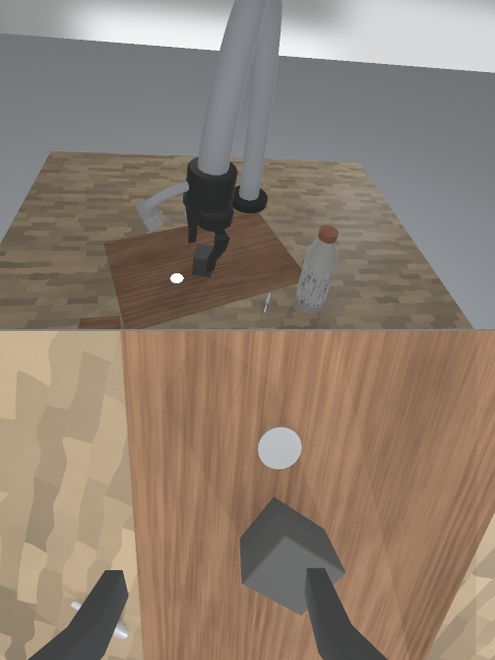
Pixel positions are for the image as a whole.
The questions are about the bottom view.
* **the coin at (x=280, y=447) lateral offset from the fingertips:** right 3.1 centimeters
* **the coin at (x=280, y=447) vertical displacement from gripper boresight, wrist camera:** up 2.5 centimeters
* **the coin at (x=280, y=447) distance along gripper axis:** 7.6 centimeters
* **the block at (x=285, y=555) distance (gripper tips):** 4.8 centimeters
